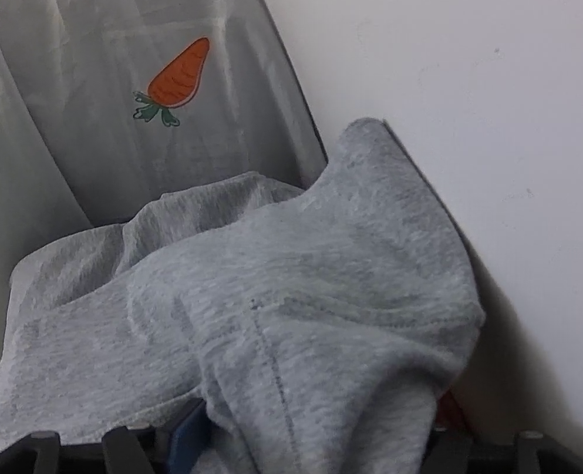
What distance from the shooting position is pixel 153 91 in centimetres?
28.2

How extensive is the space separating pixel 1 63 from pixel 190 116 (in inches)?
5.77

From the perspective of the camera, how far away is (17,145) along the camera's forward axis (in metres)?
0.261

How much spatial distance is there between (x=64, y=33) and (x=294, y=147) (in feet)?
0.597

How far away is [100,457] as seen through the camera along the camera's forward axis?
0.243 feet

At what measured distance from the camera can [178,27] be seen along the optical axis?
263mm

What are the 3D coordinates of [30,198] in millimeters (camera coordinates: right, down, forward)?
(-186, -33, 271)

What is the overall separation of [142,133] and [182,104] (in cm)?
3.5

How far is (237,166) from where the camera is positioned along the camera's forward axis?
1.045ft

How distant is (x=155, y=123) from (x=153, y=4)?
3.36 inches

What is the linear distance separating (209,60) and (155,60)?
3.7 cm

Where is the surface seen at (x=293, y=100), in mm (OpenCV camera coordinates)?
(2, -90, 278)

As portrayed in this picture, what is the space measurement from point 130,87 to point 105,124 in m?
0.032

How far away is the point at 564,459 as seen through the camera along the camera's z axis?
0.212 feet

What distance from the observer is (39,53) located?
9.55 inches

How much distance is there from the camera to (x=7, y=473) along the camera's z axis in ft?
0.203

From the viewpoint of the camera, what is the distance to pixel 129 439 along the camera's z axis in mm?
79

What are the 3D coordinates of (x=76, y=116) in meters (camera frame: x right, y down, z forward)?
(-0.150, -0.089, 0.272)
